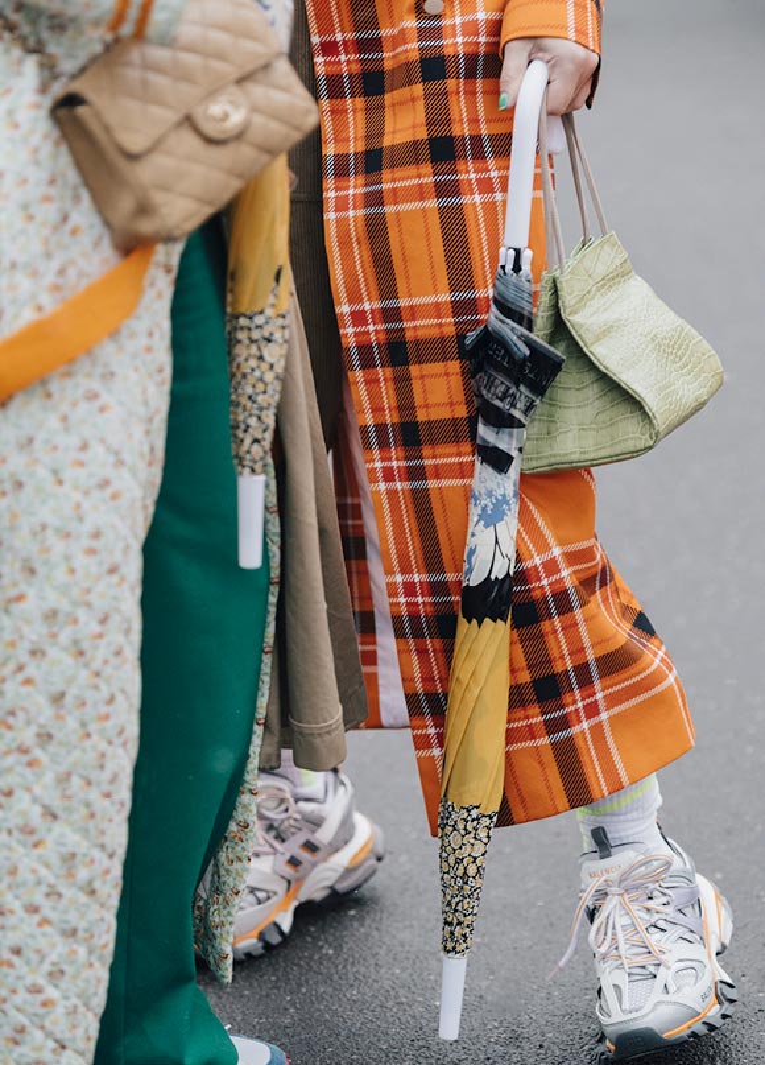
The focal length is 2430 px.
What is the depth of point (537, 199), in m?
2.126
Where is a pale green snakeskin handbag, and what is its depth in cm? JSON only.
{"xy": [608, 349], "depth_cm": 211.7}
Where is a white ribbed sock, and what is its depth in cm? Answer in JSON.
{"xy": [625, 816], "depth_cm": 229.6}
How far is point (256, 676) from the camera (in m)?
1.986
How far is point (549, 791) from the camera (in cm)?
222.7
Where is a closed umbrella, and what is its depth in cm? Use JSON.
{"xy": [492, 562], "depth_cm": 215.3}
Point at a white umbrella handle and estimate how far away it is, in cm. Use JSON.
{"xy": [526, 157], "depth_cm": 208.1}
